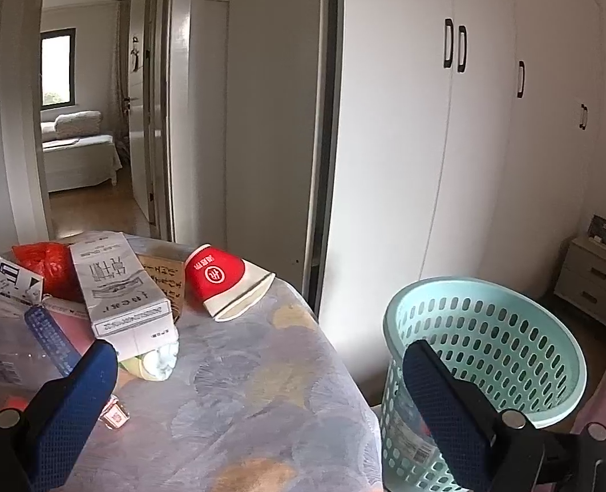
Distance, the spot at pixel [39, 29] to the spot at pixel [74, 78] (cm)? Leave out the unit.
278.7

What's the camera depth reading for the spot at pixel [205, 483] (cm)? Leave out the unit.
18.1

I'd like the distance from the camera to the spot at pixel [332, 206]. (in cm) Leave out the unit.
67.1

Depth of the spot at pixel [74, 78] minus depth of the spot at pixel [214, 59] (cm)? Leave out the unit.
278.5

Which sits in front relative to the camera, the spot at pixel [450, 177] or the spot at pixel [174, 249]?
spot at pixel [174, 249]

